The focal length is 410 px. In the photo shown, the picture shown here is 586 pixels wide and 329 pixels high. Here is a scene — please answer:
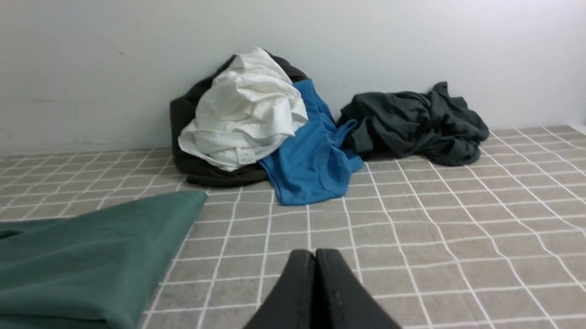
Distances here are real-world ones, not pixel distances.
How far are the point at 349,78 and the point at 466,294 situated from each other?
460mm

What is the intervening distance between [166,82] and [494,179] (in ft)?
1.880

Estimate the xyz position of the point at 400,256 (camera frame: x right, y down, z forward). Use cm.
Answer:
(10.4, 8.9, 43.9)

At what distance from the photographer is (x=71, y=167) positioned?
73.3 cm

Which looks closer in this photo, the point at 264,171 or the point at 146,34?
the point at 264,171

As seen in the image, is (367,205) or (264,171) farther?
(264,171)

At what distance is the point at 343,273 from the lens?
9.8cm

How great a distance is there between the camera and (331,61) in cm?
72.7

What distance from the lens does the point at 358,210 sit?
21.00 inches

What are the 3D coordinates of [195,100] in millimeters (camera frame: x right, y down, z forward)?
(-184, -125, 719)

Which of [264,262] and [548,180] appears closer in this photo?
[264,262]

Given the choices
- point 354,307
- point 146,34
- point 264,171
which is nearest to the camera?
point 354,307

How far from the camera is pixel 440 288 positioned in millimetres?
390

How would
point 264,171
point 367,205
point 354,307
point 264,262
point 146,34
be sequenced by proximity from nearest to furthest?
point 354,307, point 264,262, point 367,205, point 264,171, point 146,34

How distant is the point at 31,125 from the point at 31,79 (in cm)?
9.0

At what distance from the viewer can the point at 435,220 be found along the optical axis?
501 millimetres

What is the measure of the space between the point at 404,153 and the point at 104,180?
48.0 cm

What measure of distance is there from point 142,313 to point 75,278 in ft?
0.211

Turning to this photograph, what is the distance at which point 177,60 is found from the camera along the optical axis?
0.741 metres

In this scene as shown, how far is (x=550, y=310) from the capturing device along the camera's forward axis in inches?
14.02

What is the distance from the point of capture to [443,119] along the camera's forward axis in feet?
2.163

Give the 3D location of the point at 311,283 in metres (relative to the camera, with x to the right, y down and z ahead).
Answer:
(0.002, 0.025, 0.094)

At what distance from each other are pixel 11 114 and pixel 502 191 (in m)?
0.853
